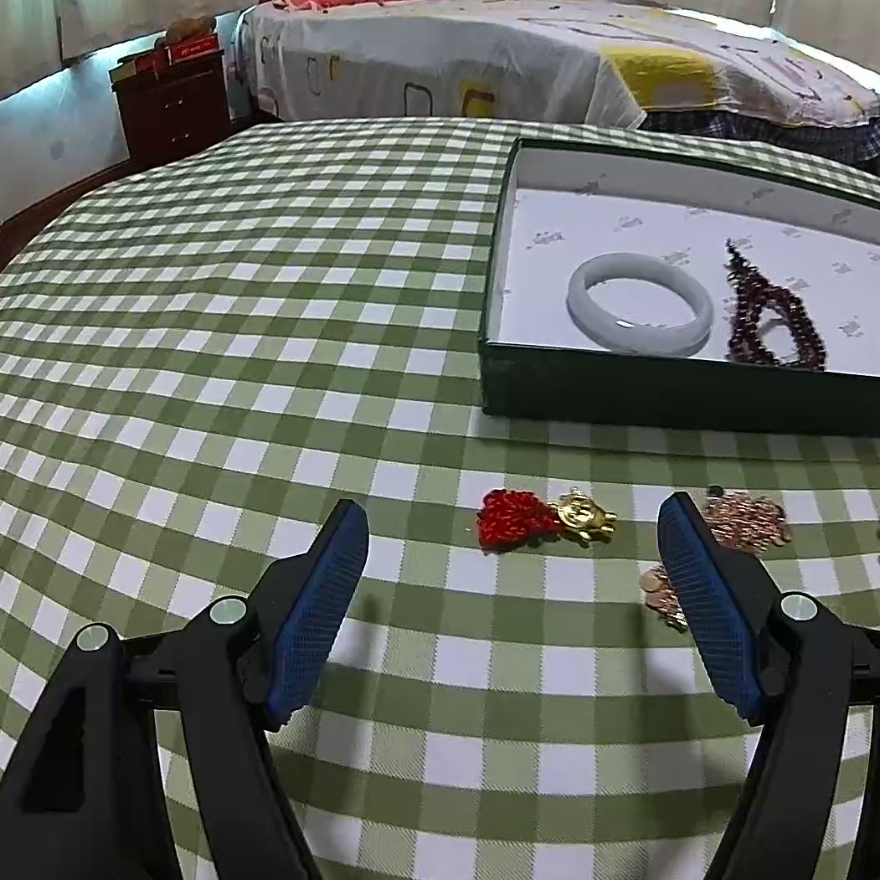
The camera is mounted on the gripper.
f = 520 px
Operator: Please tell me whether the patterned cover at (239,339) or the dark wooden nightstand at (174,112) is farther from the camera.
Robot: the dark wooden nightstand
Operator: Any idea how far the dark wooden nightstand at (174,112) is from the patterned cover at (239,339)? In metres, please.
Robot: 1.987 metres
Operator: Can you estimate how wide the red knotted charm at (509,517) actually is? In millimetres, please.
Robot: 22 millimetres
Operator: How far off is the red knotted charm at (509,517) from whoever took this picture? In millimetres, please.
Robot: 150 millimetres
